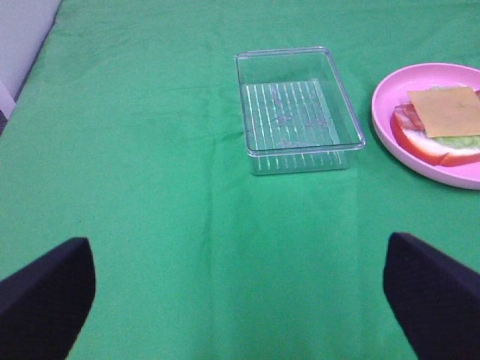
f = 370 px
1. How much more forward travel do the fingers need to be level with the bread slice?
32.1 centimeters
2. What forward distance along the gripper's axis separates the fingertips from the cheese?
35.6 centimeters
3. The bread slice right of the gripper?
Yep
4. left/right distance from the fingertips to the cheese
26.9 centimeters right
